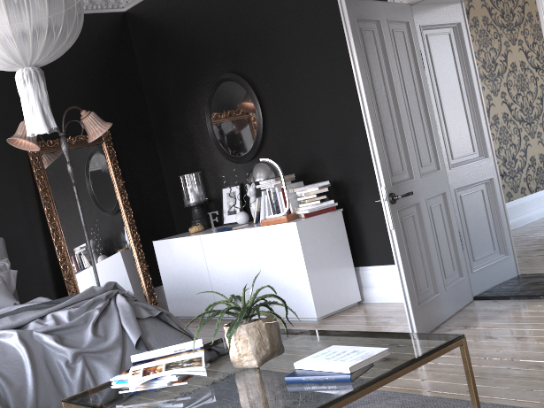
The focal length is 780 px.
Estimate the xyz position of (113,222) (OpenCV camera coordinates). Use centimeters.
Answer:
(-175, 21, 867)

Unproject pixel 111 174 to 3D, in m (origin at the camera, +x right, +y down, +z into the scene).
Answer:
(-1.78, -0.32, 8.76)

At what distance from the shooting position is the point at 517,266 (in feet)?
21.8

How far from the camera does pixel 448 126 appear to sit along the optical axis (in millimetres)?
6332

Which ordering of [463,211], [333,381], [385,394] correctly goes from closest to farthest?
[333,381] → [385,394] → [463,211]

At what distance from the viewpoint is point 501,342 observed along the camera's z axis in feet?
16.0

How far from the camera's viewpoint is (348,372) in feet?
9.19

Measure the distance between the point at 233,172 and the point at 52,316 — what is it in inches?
106

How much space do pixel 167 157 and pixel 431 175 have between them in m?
4.05

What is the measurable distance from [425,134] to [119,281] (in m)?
4.10

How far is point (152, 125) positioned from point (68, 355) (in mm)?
4358

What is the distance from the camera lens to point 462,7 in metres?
6.55

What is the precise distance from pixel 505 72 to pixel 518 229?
2.00m

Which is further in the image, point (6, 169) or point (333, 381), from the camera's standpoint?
point (6, 169)

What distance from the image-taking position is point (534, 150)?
32.9 feet

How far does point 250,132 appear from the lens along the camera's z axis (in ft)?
25.7

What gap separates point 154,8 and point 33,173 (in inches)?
88.7

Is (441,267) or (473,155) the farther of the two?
(473,155)

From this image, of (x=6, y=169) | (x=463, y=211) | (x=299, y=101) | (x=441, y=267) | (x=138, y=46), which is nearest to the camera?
(x=441, y=267)

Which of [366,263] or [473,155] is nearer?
[473,155]

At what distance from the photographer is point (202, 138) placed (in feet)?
28.0

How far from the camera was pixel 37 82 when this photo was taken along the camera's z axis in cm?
447

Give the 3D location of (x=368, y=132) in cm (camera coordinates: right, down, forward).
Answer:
(65, -48, 527)
